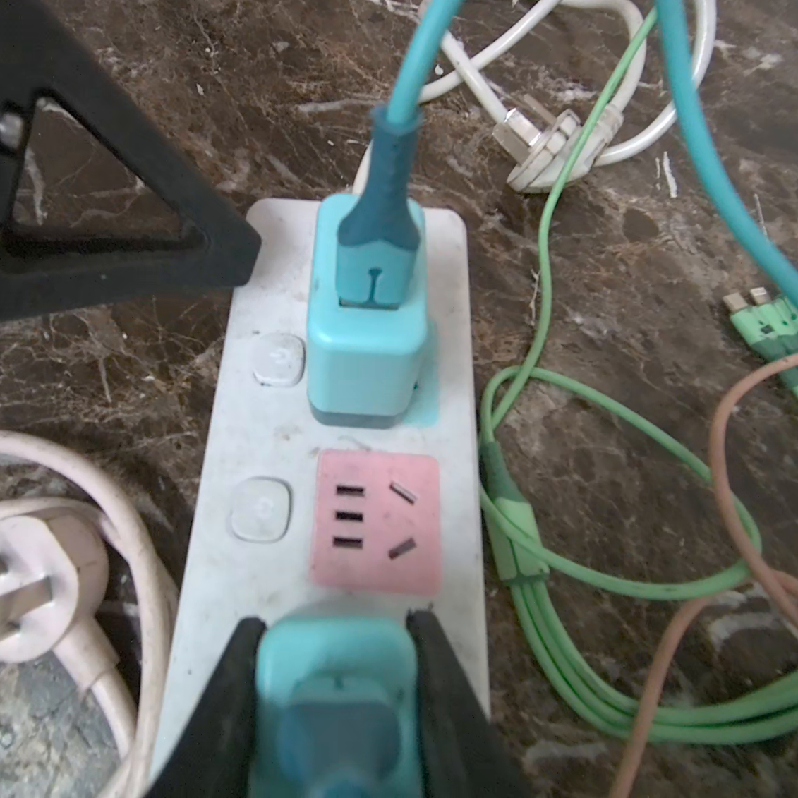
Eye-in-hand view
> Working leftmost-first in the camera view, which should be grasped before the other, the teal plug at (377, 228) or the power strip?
the power strip
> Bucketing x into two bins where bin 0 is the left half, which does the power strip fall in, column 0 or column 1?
column 0
